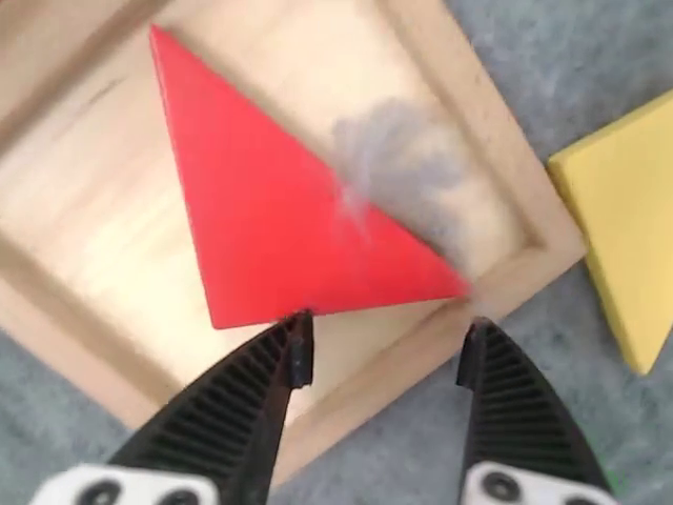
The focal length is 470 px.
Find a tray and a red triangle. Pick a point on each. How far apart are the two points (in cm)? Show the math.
Tray: at (489, 126), depth ≈ 11.8 cm
Red triangle: at (285, 221), depth ≈ 12.0 cm
Gap in the image plane ≈ 5.6 cm
Depth gap = 12.0 - 11.8 = 0.2 cm
Total distance = √(gap in the image plane² + depth gap²) = √(5.6² + 0.2²) = 5.6 cm
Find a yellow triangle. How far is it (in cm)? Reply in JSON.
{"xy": [621, 230], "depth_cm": 12.6}
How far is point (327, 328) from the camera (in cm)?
13.4
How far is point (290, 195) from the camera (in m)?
0.12
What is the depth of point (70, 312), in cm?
12.6
